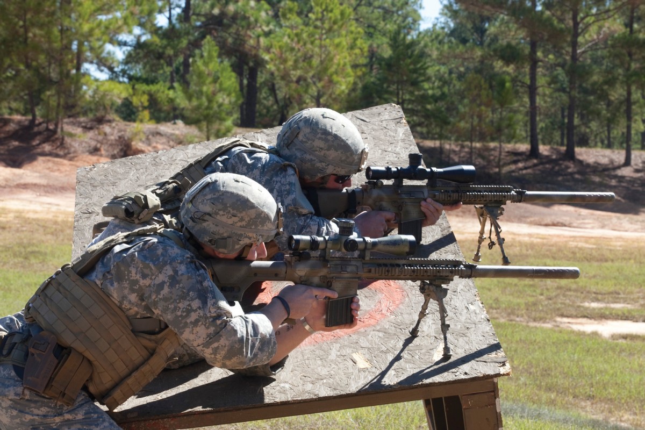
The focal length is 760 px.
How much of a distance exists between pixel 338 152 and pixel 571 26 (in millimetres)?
27879

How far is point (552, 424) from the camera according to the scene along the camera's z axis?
618cm

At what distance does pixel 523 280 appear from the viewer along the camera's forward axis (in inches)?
587

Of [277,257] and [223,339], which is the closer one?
[223,339]

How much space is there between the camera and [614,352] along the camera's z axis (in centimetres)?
980

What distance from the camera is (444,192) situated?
5703mm

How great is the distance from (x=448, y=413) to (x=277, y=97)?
3526cm

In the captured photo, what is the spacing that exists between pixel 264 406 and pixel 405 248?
1144 millimetres

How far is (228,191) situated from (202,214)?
0.52 ft

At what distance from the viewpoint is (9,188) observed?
71.8 ft

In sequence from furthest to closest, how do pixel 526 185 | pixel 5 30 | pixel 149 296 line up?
pixel 526 185 > pixel 5 30 > pixel 149 296

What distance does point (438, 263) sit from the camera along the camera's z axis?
14.3 ft

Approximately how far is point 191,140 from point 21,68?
626cm

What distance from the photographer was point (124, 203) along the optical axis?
410cm

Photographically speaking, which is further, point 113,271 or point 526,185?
point 526,185

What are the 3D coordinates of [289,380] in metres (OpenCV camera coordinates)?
(-0.19, 0.94, 4.32)

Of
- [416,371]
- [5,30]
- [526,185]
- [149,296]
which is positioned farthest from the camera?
[526,185]

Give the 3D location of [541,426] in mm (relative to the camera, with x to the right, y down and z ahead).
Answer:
(1750, 1690, 6066)

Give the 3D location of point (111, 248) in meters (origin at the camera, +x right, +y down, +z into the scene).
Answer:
(-0.95, 0.15, 3.42)

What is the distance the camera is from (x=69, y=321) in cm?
337

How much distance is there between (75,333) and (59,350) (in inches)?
3.9

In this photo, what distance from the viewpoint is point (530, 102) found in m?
31.1

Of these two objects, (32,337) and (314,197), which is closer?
(32,337)
